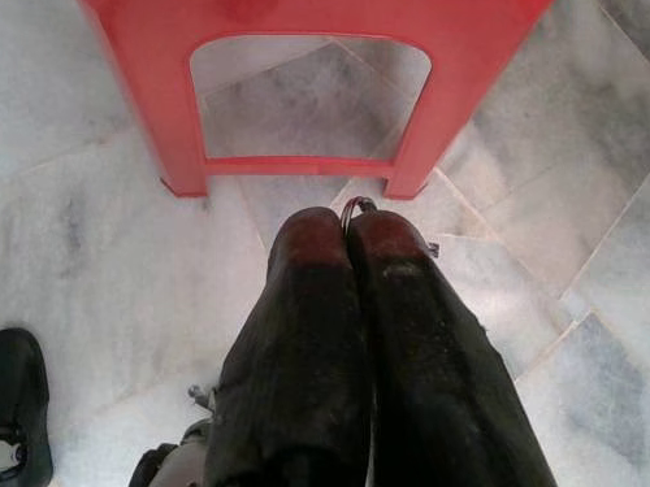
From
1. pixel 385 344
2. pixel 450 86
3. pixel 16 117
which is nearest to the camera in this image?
pixel 385 344

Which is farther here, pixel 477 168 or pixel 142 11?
pixel 477 168

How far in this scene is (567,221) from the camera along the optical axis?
27.56 inches

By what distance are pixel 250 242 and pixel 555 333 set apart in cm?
41.1

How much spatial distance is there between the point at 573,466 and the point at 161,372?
0.527 meters

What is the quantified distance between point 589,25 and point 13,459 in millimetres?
905

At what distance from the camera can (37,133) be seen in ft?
2.124

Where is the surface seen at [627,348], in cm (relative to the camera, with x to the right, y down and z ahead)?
(39.3, 13.7, 69.3)

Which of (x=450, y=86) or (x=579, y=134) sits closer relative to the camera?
(x=450, y=86)

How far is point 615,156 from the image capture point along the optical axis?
71.6cm

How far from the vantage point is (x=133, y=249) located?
64.5 centimetres

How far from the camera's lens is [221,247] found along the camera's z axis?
2.145 feet

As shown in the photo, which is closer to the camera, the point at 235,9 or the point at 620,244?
the point at 235,9

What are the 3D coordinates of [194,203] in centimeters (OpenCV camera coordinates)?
(-16.7, -5.1, 65.6)

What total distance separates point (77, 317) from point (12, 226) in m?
0.140

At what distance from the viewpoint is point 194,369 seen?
0.640 meters

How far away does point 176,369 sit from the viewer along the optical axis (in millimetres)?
638

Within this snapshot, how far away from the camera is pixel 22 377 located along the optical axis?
0.590 metres

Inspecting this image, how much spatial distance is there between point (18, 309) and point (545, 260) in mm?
666

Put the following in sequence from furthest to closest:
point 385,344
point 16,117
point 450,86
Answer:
point 16,117 > point 450,86 > point 385,344

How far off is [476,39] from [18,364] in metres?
0.585

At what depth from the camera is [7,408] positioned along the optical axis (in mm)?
575

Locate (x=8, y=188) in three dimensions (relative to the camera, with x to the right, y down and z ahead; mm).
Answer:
(-396, -68, 640)
